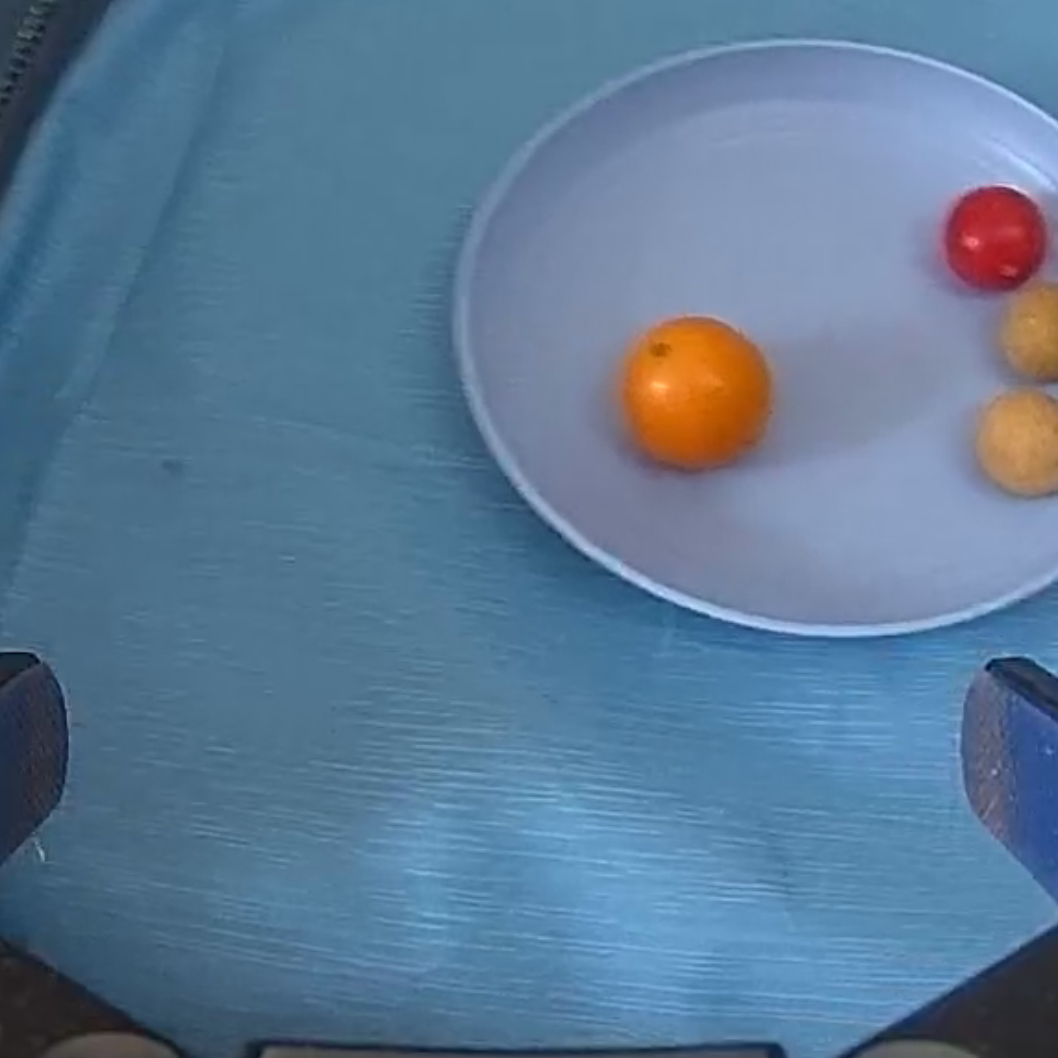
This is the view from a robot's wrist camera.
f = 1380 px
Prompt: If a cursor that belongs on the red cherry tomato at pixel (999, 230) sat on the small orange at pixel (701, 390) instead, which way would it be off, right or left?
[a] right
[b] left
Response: b

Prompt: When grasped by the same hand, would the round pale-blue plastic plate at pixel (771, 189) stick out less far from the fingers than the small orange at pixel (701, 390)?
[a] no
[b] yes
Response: a

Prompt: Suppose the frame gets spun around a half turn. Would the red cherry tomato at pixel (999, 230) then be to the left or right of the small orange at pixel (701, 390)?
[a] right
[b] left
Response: b

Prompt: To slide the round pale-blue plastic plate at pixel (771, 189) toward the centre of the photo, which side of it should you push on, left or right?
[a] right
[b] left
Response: a

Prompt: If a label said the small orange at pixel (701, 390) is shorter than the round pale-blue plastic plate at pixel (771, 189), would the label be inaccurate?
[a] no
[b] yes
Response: a

